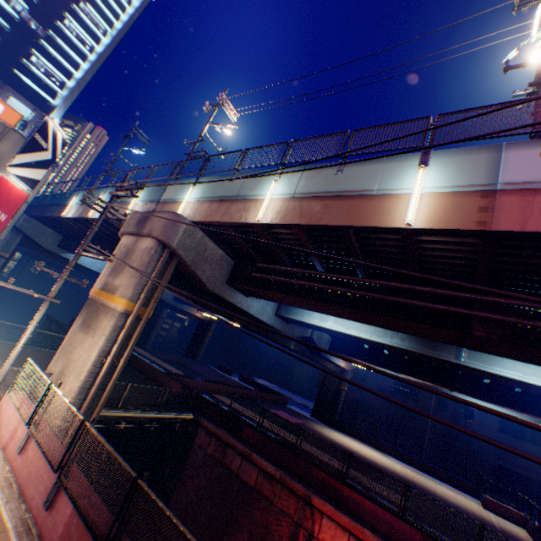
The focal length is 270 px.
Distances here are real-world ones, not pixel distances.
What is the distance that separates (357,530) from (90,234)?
1625cm

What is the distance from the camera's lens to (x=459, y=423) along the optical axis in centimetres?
3688

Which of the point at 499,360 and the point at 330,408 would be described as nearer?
the point at 499,360

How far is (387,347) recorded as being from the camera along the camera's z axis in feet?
48.9

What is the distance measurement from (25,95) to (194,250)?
43784 mm

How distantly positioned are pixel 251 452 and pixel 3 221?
20.8 meters

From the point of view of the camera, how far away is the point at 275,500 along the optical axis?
1316 cm

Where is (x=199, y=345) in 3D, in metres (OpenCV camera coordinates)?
(-12.96, 13.57, 49.06)

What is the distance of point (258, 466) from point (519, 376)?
12.8 meters

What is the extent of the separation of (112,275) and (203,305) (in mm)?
5099

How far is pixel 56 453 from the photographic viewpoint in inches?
249

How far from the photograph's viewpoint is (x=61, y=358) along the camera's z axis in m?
11.2

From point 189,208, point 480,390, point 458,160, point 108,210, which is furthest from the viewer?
point 480,390

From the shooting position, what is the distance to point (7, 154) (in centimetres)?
1579

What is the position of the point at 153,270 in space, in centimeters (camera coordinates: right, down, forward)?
(-499, 2, 1152)

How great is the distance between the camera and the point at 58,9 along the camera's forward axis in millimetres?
37688

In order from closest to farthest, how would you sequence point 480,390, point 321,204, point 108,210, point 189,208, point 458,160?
point 458,160
point 321,204
point 108,210
point 189,208
point 480,390

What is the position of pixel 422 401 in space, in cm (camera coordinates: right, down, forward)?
(2160, 1859, 3850)

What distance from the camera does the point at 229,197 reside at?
1159cm

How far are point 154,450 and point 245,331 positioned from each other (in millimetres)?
19304

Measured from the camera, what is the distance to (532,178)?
19.9 ft

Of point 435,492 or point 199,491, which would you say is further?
point 435,492

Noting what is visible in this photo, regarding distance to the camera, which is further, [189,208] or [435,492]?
[435,492]
